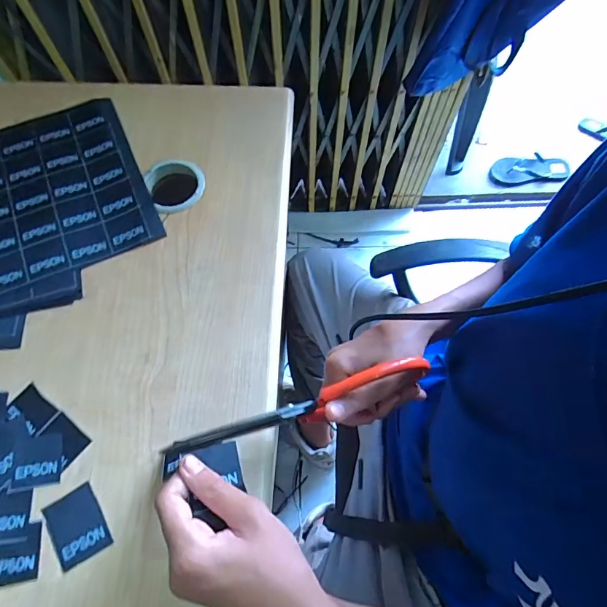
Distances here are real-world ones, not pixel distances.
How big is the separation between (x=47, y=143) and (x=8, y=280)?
16.7 cm

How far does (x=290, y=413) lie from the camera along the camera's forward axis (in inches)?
12.26

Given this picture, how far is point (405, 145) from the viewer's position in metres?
1.06

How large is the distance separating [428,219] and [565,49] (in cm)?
90.0

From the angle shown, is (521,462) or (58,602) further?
(58,602)

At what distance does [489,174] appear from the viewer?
131.5 centimetres

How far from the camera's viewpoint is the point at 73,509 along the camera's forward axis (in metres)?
0.32

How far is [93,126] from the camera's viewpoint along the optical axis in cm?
45.8

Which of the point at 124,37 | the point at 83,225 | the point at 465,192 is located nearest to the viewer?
the point at 83,225

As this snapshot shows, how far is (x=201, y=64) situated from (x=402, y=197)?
667 mm

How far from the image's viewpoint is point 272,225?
1.344 ft

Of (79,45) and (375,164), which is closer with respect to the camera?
(79,45)

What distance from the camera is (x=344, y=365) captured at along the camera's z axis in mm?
336

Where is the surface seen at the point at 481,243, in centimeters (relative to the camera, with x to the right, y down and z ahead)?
(26.3, -8.9, 60.2)

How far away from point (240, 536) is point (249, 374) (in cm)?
14.0

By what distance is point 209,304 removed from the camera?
1.275 feet

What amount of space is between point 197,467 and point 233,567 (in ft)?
0.22

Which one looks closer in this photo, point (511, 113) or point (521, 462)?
point (521, 462)

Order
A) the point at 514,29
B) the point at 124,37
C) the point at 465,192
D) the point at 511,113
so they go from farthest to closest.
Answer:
the point at 511,113 → the point at 465,192 → the point at 124,37 → the point at 514,29

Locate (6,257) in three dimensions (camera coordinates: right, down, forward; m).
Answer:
(-0.290, -0.045, 0.399)

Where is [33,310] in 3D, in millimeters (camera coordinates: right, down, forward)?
(-252, 6, 380)

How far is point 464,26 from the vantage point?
65.6cm

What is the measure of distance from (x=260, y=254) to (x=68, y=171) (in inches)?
9.13
